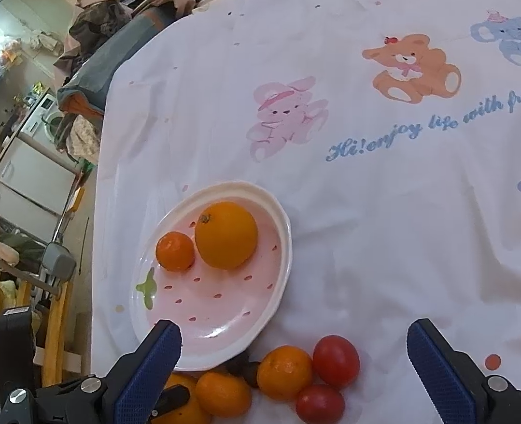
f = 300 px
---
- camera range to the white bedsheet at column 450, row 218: 19.1 cm
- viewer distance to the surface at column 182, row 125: 46.8 cm
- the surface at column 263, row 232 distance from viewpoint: 28.3 cm
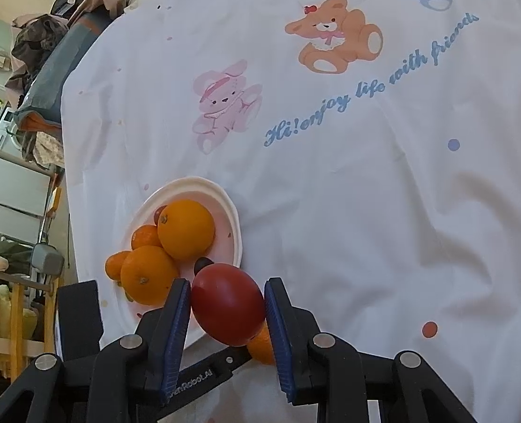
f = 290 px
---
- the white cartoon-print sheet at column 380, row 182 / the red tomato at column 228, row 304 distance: 16.4 cm
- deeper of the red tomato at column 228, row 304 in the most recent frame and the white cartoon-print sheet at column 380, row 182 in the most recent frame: the white cartoon-print sheet
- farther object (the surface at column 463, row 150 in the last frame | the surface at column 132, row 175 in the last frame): the surface at column 132, row 175 in the last frame
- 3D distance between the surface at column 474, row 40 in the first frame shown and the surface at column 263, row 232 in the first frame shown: 34.7 cm
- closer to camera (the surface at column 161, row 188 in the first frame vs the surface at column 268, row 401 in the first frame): the surface at column 268, row 401 in the first frame
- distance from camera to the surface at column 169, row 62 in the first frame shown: 59.9 cm
